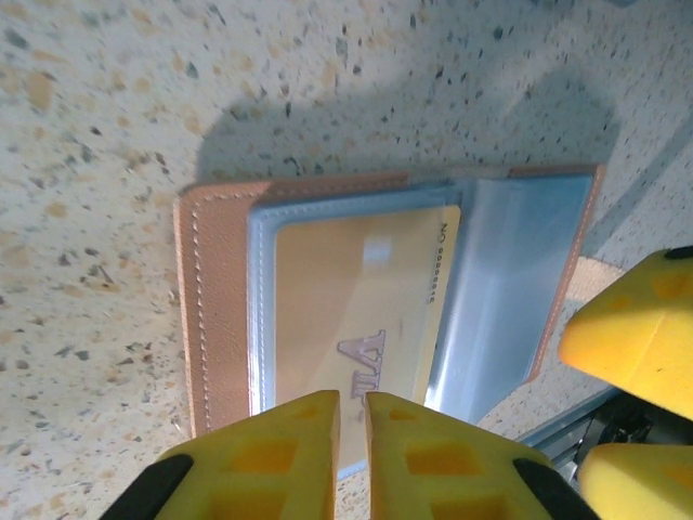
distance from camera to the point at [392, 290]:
0.114 meters
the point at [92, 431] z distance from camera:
0.094 meters
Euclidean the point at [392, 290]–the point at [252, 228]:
0.043 meters
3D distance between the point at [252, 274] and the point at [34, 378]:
0.048 meters
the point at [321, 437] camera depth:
0.070 meters
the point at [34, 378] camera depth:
0.083 meters
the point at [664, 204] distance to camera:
0.225 meters
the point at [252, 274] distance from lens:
0.094 meters
